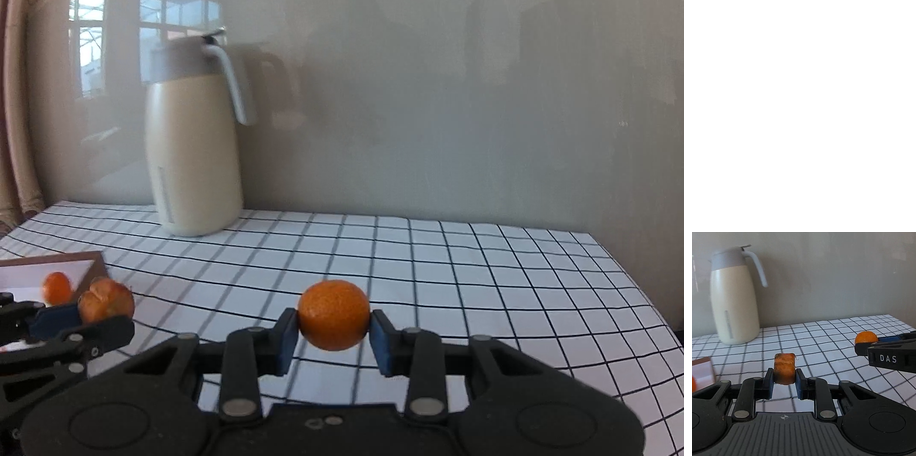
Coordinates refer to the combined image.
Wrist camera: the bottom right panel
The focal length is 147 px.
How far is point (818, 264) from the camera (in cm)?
45.2
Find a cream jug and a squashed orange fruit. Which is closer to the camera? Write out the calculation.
Cream jug: at (733, 299), depth ≈ 35.4 cm
Squashed orange fruit: at (784, 368), depth ≈ 14.1 cm
Compare the depths: 14.1 < 35.4
Closer: squashed orange fruit
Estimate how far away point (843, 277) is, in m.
0.481
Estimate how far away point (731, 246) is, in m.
0.390
